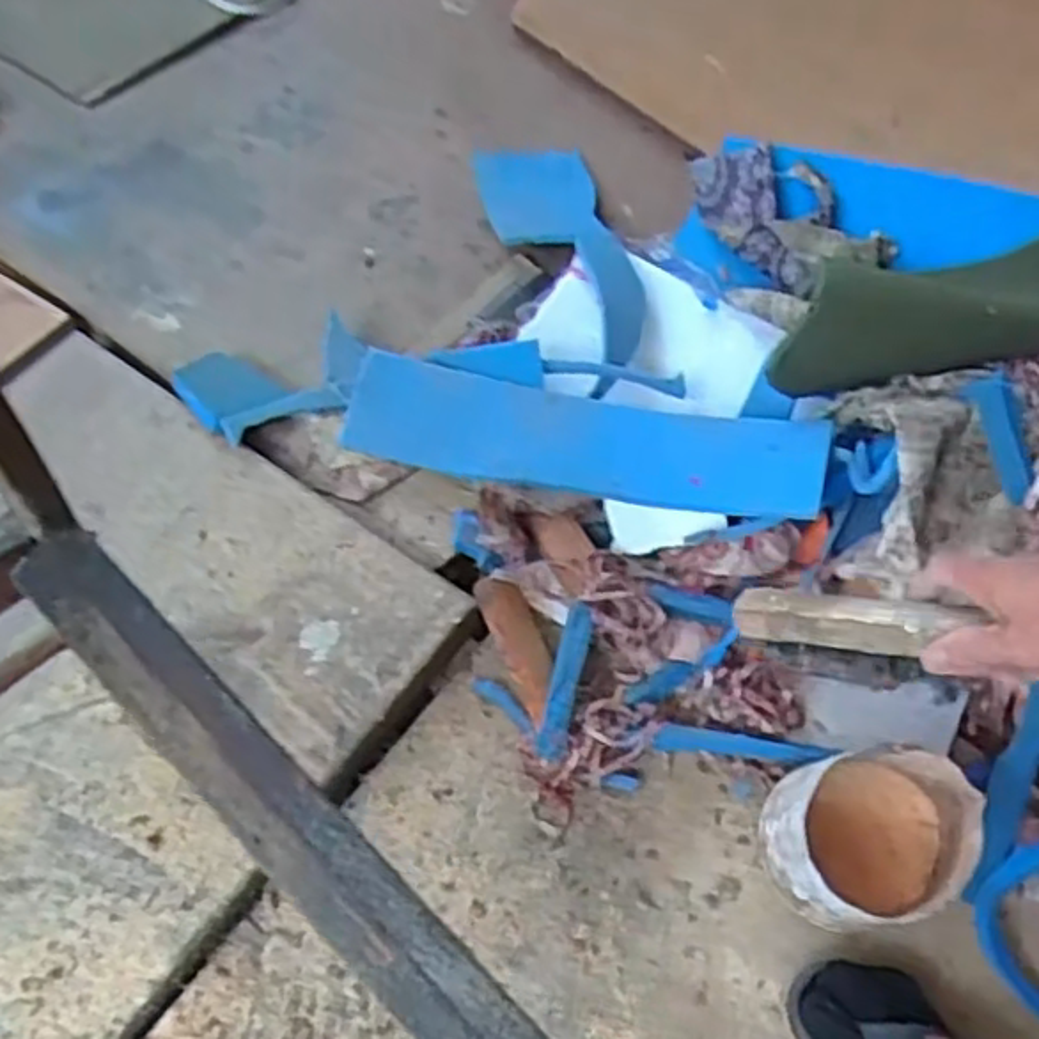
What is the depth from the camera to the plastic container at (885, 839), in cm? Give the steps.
Edge pixels: (758, 839), (983, 839)
Actual span across the view ~ 21.1 cm
Apparent span = 983 - 758 = 225 px
Focal length ~ 990 px
Distance = focal length * actual span / apparent span = 990 * 21.1 / 225 = 92.8 cm
